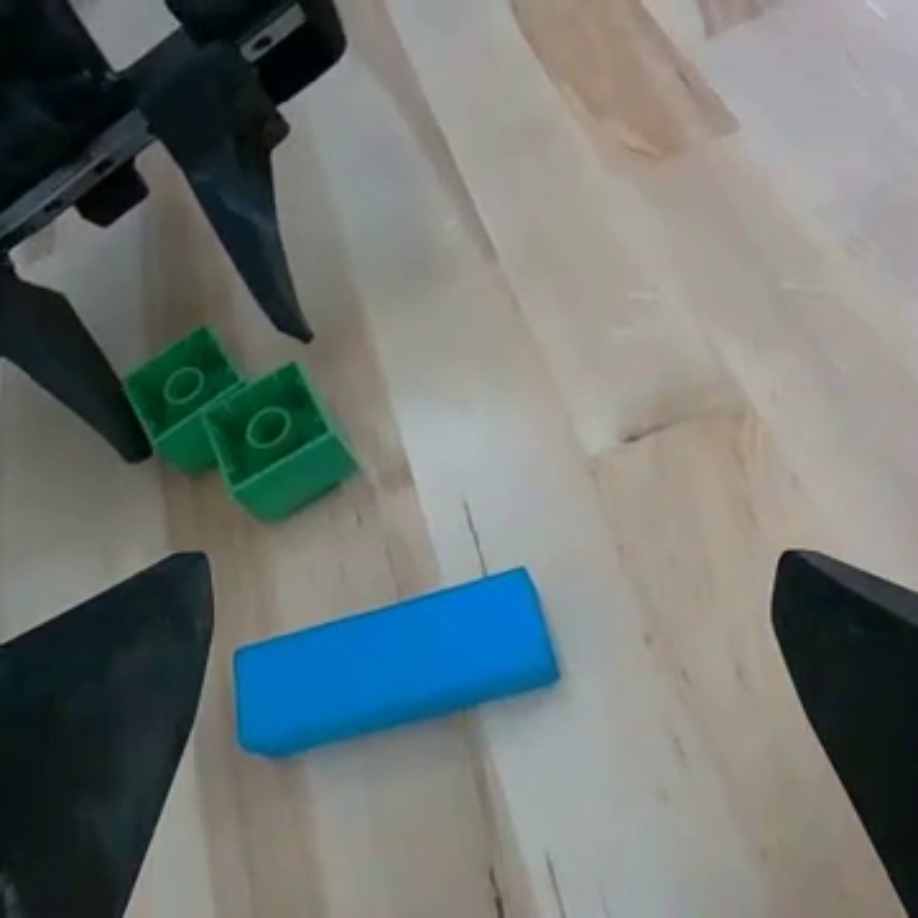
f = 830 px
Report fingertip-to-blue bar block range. 8.6 cm
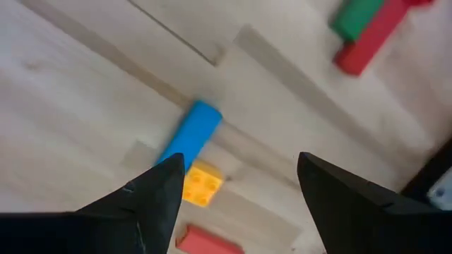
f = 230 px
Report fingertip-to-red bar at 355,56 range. 15.4 cm
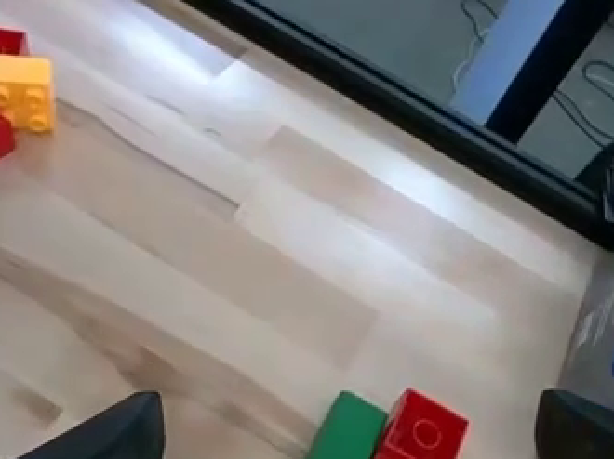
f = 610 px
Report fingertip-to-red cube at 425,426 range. 17.1 cm
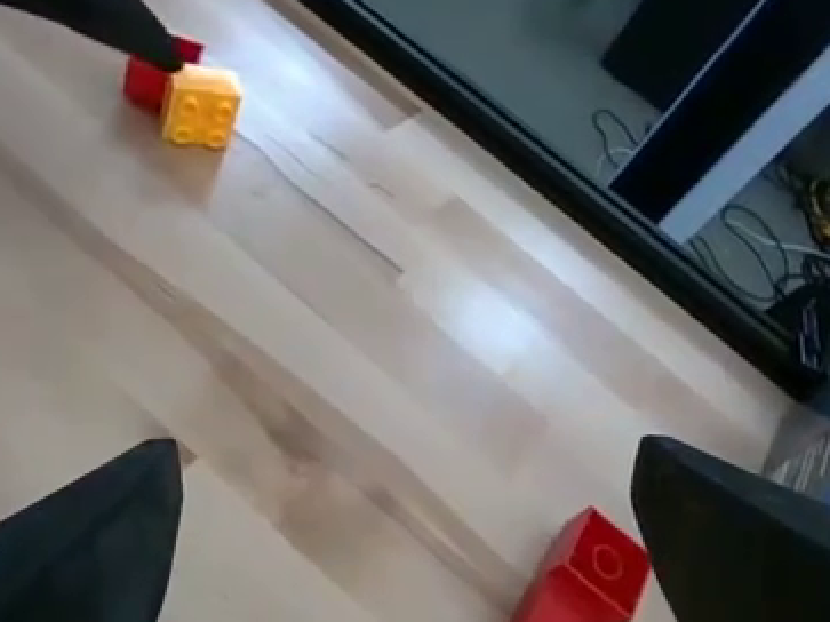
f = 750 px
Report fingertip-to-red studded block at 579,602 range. 19.4 cm
